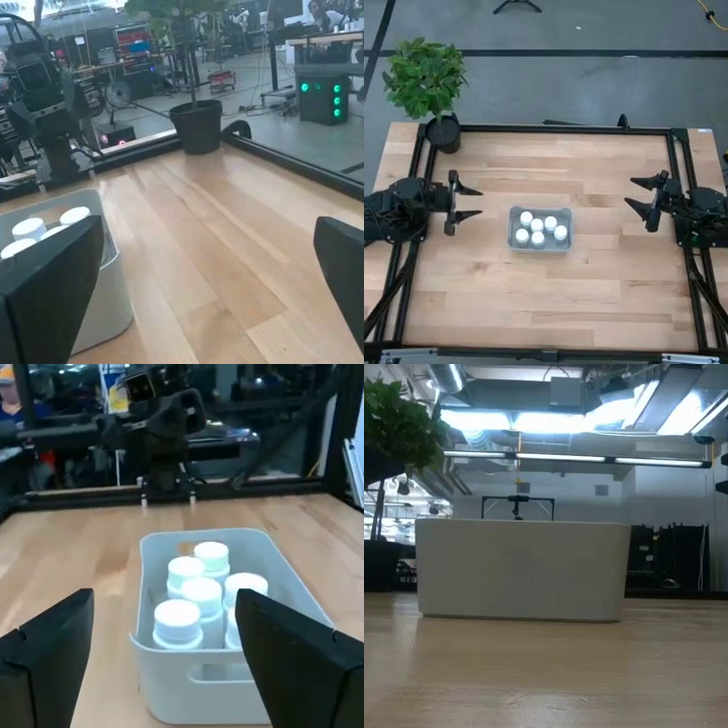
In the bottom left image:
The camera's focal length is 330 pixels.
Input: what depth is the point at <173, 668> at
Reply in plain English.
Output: The point at <173, 668> appears at a camera distance of 21.8 centimetres.
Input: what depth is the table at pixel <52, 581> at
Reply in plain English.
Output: The table at pixel <52, 581> appears at a camera distance of 44.3 centimetres.
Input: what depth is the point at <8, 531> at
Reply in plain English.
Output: The point at <8, 531> appears at a camera distance of 62.5 centimetres.
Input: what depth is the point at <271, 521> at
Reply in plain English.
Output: The point at <271, 521> appears at a camera distance of 63.0 centimetres.
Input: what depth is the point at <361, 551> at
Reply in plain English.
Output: The point at <361, 551> appears at a camera distance of 51.0 centimetres.
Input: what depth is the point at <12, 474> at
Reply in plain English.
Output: The point at <12, 474> appears at a camera distance of 221.5 centimetres.
